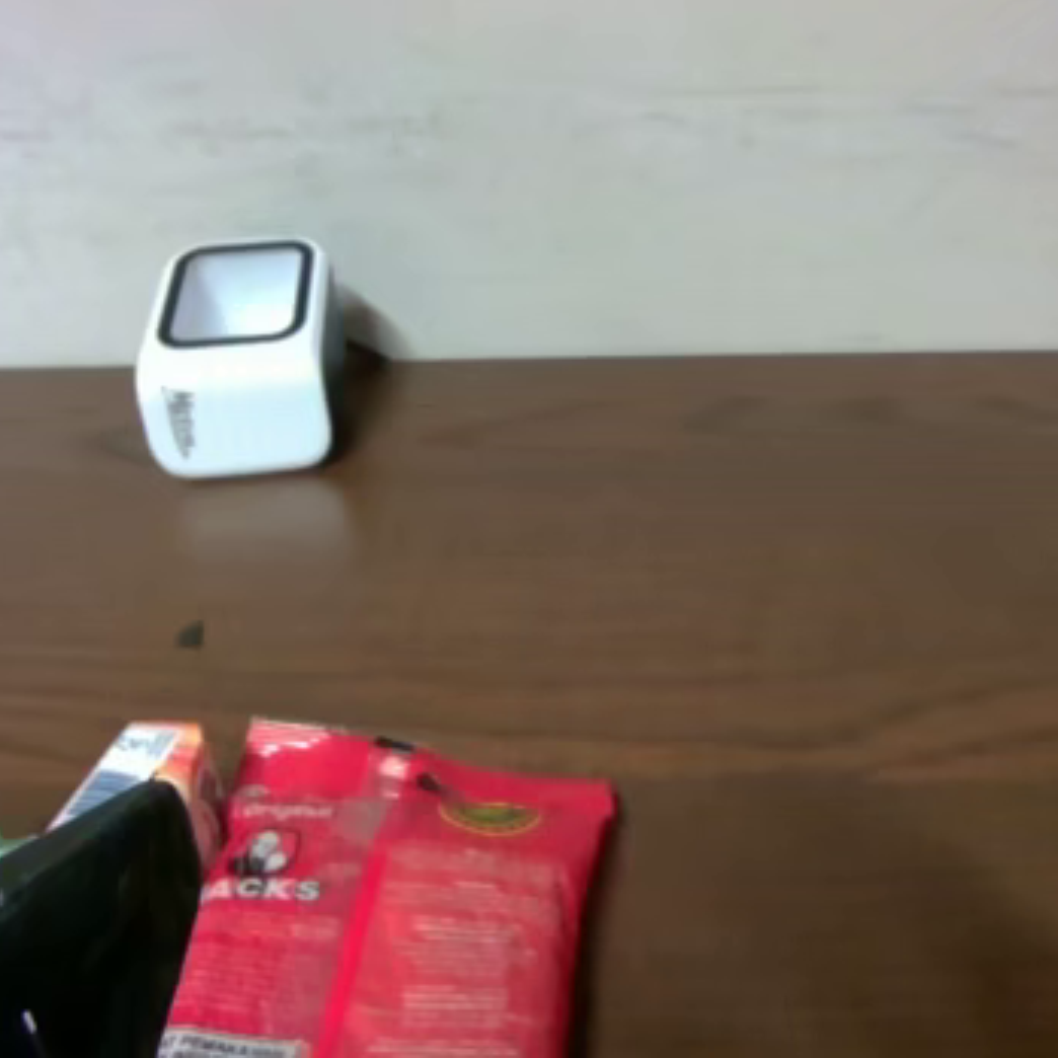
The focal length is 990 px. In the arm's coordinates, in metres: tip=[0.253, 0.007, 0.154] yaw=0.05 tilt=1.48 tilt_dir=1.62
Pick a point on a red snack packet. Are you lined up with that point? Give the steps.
Red snack packet: at (396, 886)
Spot straight below the gripper: below the picture
Gap right in the picture ≈ -0.074 m
Gap up in the picture ≈ 0.098 m
Picture right, in the arm's axes = (cos(yaw), sin(yaw)) = (cos(0.05), sin(0.05)) = (0.999, 0.050)
Picture up, in the arm's axes = (-sin(yaw), cos(yaw)) = (-0.050, 0.999)
Move = gap right × picture right + gap up × picture up = -0.074 × (0.999, 0.050) + 0.098 × (-0.050, 0.999) = (-0.079, 0.094) m
Goal = tip + move = (0.253, 0.007) + (-0.079, 0.094) = (0.174, 0.101) m
Distance to move = √((-0.079)² + 0.094²) = 0.123 m
Lined up (within 0.02 m)? 0.123 ≥ 0.02, so no
